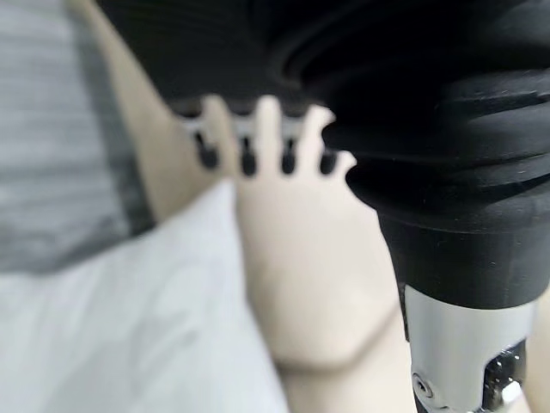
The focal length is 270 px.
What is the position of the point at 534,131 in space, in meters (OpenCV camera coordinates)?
(0.054, -0.019, 0.057)

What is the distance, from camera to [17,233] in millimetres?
393

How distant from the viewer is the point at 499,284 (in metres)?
0.08

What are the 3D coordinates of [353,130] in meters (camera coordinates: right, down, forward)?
(0.020, -0.025, 0.073)

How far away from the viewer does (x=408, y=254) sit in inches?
3.59

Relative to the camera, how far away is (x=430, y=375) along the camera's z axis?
0.13 meters

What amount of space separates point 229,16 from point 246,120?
95 millimetres

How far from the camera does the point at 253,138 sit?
0.595 ft

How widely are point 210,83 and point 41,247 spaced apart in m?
0.48

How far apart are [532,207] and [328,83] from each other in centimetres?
5.8

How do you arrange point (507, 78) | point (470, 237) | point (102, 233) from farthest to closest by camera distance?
point (102, 233)
point (470, 237)
point (507, 78)

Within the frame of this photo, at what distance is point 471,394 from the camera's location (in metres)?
0.12

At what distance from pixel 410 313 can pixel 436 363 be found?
31mm

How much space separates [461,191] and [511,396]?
11.1 cm

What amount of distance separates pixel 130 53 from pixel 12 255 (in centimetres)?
46.8

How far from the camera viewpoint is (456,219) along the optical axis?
0.07 meters

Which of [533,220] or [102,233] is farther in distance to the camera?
[102,233]

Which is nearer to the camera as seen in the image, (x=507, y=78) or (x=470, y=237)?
(x=507, y=78)

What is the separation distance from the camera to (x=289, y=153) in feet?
0.61

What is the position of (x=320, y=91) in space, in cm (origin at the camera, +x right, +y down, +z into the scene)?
(1.0, -3.5, 7.2)

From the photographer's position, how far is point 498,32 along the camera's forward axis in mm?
47

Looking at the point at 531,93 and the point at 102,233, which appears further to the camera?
the point at 102,233

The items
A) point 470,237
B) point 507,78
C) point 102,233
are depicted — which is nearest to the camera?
point 507,78
